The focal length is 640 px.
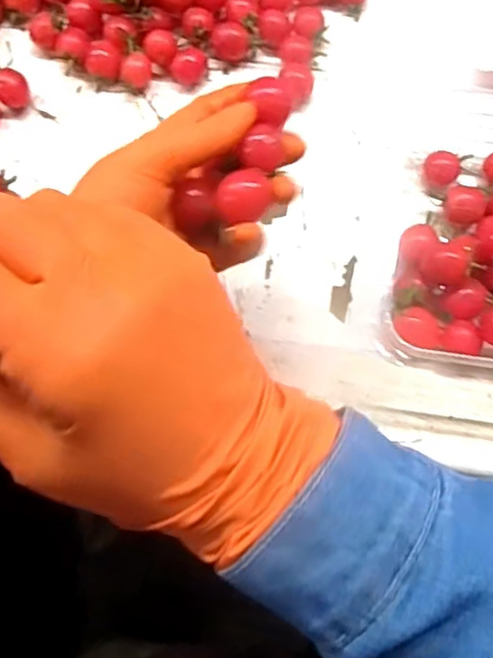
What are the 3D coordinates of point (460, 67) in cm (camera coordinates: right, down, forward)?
(15.8, -19.3, 44.9)

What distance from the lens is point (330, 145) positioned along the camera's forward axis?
434 mm

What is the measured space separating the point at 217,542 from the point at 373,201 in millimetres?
279

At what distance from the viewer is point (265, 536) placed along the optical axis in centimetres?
20.0

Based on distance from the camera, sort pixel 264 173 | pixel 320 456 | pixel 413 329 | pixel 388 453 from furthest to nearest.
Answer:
pixel 413 329
pixel 264 173
pixel 388 453
pixel 320 456

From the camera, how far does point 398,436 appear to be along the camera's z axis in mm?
367

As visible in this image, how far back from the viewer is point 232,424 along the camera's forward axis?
20.0cm

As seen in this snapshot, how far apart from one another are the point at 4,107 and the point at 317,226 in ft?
0.77

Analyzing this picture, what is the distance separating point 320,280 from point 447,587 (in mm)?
241

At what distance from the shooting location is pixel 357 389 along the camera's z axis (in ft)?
1.28

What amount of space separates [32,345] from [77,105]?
1.096ft

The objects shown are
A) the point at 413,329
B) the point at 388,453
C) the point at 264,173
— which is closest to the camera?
the point at 388,453

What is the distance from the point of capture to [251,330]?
0.41m

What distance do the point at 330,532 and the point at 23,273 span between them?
11.7cm

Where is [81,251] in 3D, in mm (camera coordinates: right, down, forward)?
(-46, -23, 186)

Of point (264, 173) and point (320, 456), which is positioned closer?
point (320, 456)

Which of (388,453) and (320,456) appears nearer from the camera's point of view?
(320,456)

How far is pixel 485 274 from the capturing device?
379mm

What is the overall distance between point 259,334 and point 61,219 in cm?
22.2

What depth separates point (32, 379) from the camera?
0.567 feet

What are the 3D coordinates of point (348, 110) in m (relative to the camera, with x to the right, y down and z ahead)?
(0.074, -0.155, 0.441)

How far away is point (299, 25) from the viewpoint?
442 mm
